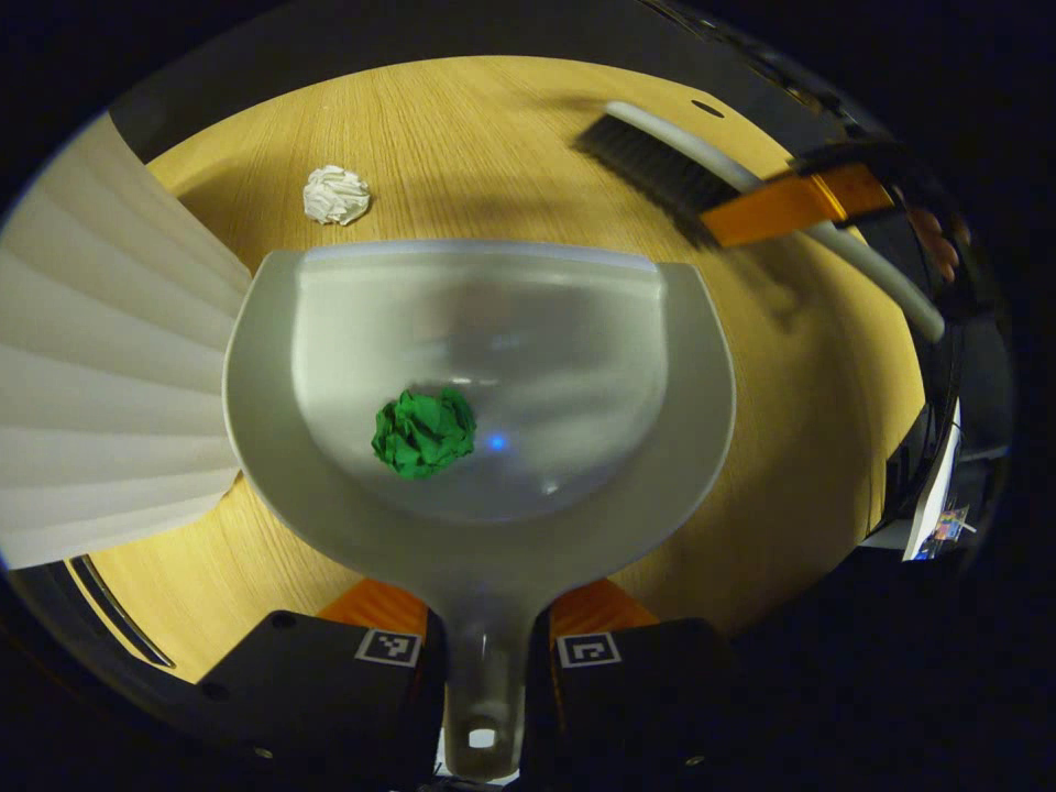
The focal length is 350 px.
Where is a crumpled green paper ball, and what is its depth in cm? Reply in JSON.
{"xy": [425, 431], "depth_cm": 14.0}
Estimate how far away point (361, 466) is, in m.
0.148
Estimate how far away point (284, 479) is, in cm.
11.4
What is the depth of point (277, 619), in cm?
6.2
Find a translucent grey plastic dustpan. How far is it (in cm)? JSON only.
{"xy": [484, 363], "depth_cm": 15.8}
